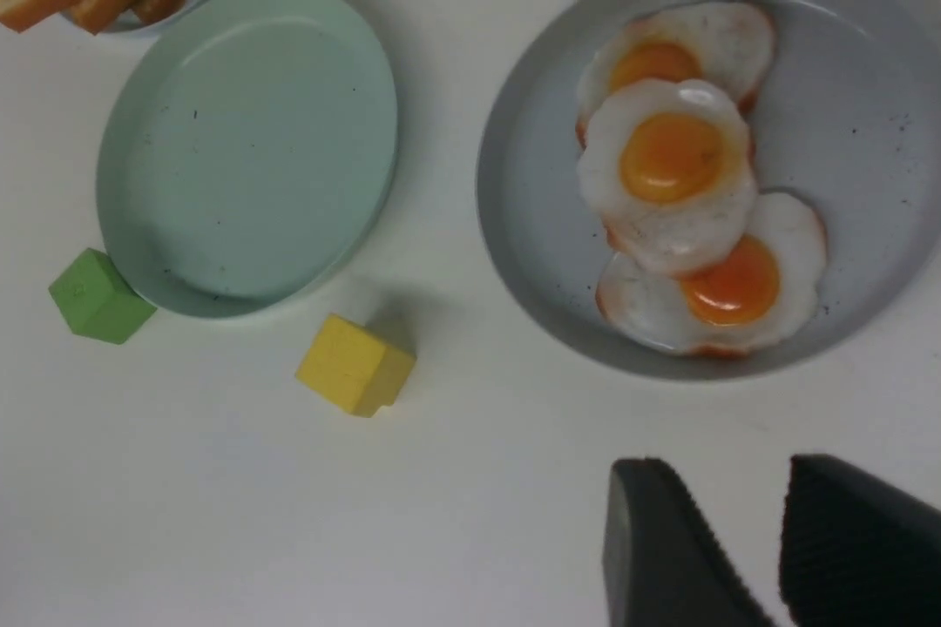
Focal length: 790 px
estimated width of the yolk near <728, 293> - 2.6 cm
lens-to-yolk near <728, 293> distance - 31.7 cm
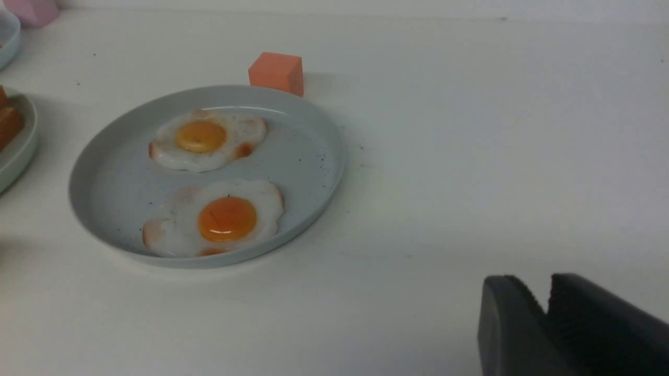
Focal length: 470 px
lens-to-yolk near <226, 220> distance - 29.8 cm
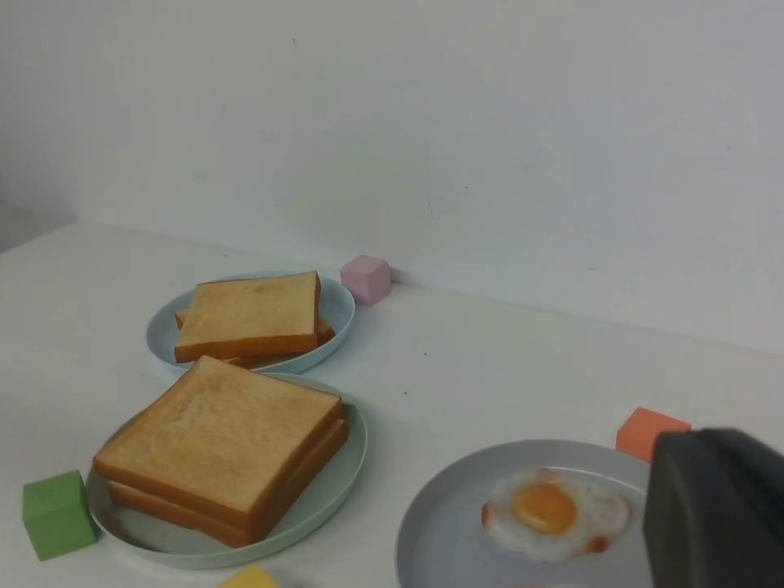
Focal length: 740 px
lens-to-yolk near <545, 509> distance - 45.1 cm
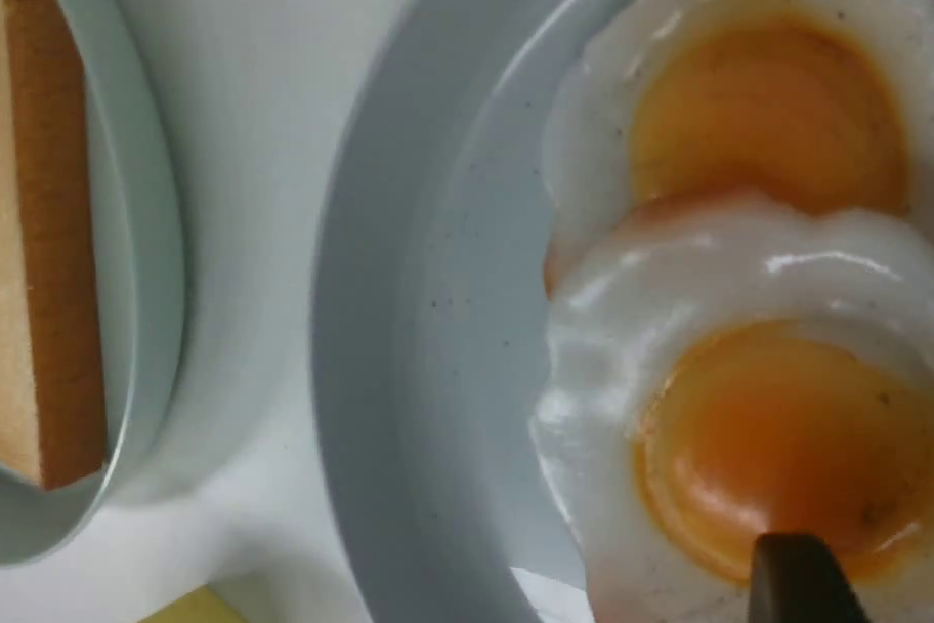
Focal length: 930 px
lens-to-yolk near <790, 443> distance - 12.3 cm
